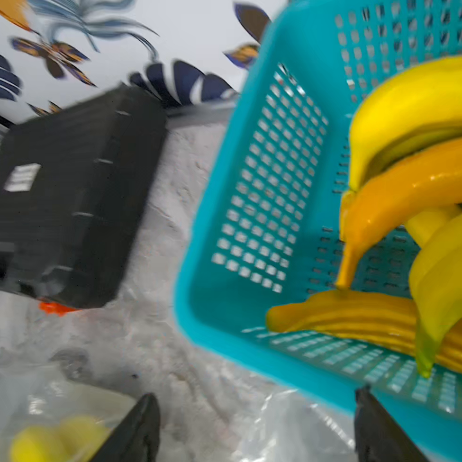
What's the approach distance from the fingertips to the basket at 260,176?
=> Around 177 mm to go.
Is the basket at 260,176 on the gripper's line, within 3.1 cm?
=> Yes.
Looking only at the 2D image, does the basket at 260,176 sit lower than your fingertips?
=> No.
